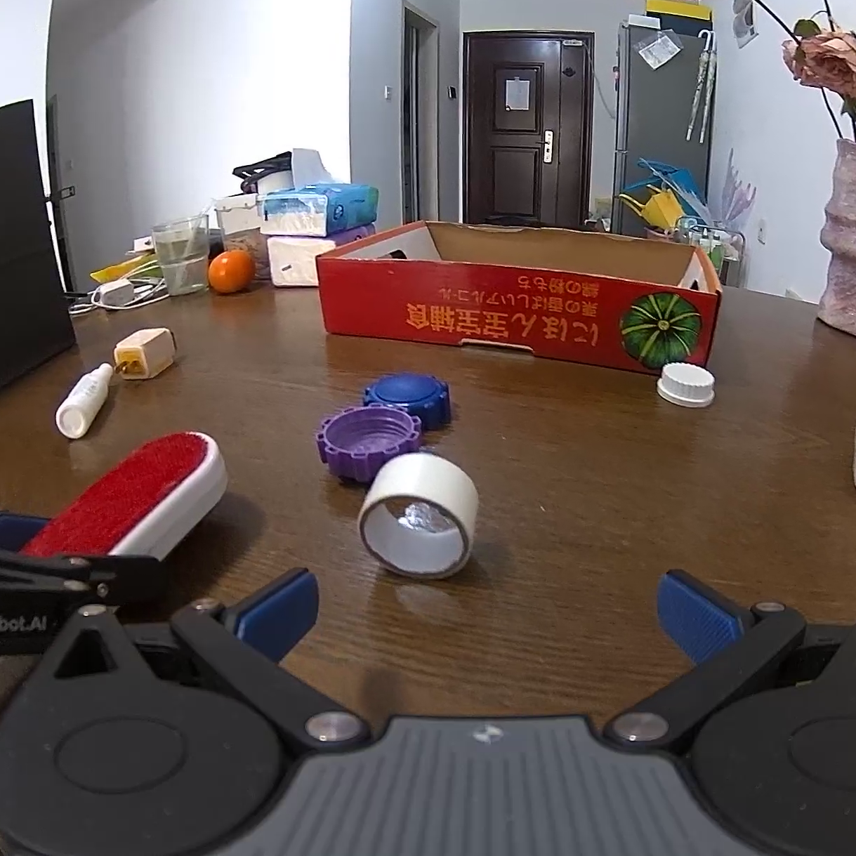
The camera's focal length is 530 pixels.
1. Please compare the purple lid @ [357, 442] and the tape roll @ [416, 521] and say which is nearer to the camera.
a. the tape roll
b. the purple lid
a.
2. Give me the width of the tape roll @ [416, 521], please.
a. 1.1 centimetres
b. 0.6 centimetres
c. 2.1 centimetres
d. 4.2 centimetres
d.
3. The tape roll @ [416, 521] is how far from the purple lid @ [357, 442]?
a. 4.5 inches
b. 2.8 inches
b.
